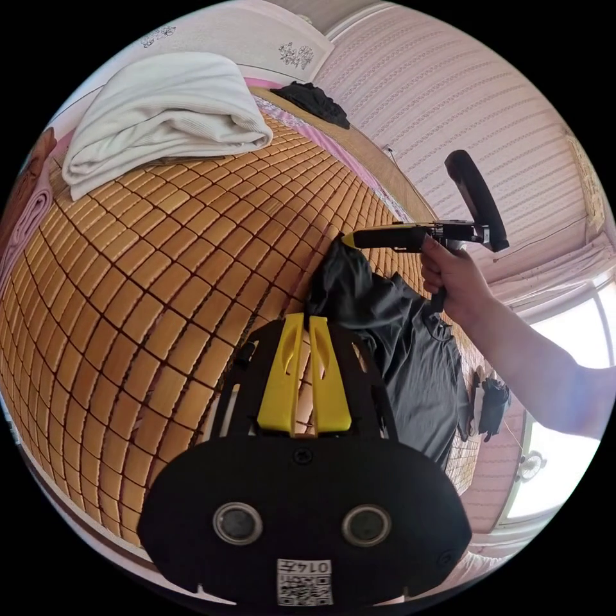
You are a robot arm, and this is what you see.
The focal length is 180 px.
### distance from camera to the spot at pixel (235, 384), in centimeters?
It's roughly 7.4 centimeters from the lens.

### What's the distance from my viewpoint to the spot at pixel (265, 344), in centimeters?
It's 9.3 centimeters away.

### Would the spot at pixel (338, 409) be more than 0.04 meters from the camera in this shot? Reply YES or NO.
YES

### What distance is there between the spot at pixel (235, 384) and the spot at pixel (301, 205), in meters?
Looks like 0.270 meters.

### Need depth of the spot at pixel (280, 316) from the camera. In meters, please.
It's 0.187 meters away.

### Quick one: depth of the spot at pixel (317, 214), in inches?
Roughly 10.6 inches from the viewpoint.

